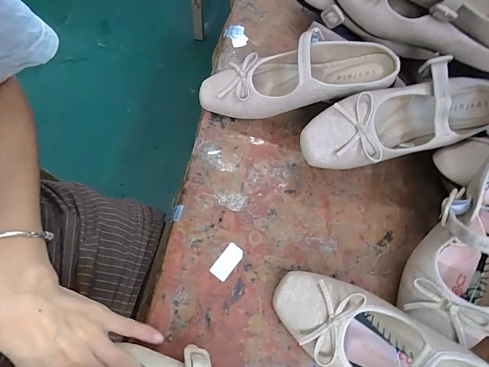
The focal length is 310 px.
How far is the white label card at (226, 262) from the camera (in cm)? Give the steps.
Opposite edges: (239, 247), (215, 277)
True span across the view ≈ 4.3 cm
Apparent span = √((239 - 215)² + (277 - 247)²) = 38 px
Distance from the camera = focal length · true span / apparent span = 310 · 4.3 / 38 = 35.1 cm
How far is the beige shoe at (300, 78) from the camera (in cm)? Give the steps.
Opposite edges: (200, 104), (396, 54)
True span across the view ≈ 25.2 cm
Apparent span = √((396 - 200)² + (104 - 54)²) = 202 px
Distance from the camera = focal length · true span / apparent span = 310 · 25.2 / 202 = 38.7 cm
